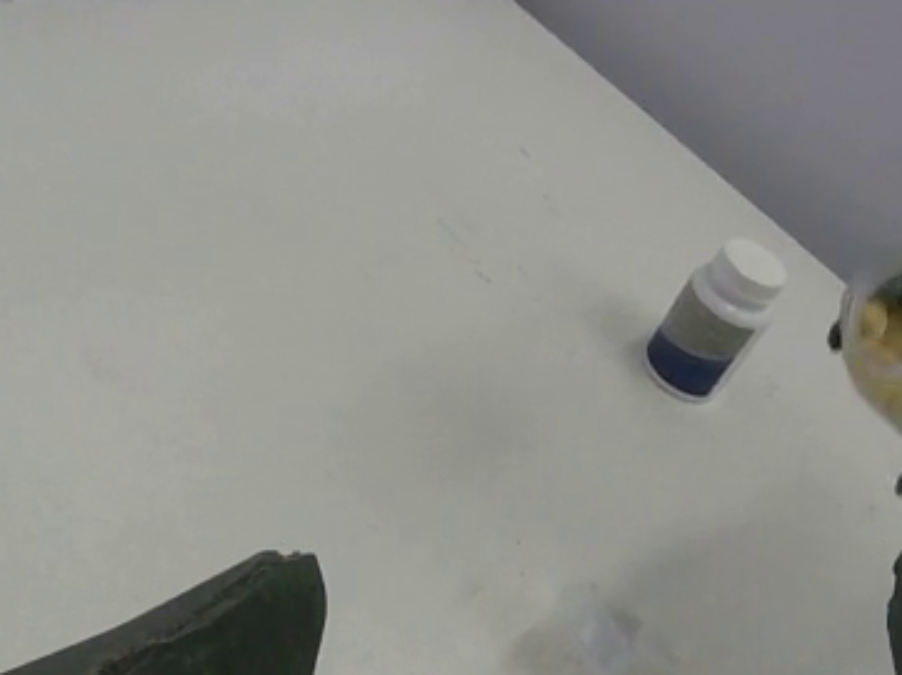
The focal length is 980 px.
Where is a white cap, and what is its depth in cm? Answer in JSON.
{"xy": [745, 268], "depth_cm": 51.4}
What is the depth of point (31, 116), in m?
0.487
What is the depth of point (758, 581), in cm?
49.3
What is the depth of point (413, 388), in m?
0.477
